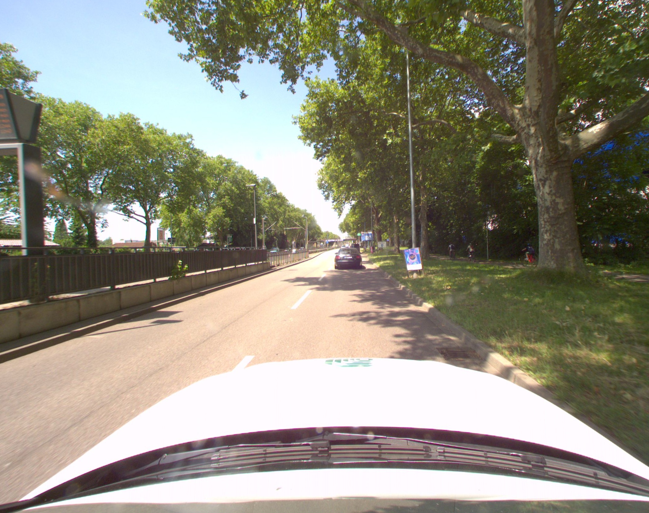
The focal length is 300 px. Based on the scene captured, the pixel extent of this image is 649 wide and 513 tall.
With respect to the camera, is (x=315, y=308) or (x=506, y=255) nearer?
(x=315, y=308)

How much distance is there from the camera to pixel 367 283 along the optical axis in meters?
11.4

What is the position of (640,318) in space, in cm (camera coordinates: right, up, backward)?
(482, -94, -424)

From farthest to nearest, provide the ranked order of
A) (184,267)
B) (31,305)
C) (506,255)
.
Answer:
1. (506,255)
2. (184,267)
3. (31,305)

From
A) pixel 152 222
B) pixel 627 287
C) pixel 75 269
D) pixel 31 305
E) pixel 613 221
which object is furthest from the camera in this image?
pixel 152 222

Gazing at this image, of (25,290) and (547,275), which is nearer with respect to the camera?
(25,290)

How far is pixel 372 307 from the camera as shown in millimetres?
7248

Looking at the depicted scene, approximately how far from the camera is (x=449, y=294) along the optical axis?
23.8 ft

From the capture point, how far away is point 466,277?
953cm

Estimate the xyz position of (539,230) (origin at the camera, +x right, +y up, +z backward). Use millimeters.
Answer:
(6054, 706, -7914)

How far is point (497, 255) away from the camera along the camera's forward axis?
30.9 metres

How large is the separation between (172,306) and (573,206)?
10618 millimetres

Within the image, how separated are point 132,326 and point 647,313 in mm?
8826

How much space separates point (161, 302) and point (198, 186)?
46175mm

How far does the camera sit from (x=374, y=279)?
42.4 ft

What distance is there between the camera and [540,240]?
797 cm

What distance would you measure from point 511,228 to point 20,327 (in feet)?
91.1

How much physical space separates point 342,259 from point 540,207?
1195cm

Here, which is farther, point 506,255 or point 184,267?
point 506,255

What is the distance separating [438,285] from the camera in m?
8.61

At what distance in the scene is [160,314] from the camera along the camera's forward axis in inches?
268

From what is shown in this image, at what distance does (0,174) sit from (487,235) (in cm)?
4523

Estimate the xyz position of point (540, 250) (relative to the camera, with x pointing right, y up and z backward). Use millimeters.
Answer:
(6115, 175, -8003)
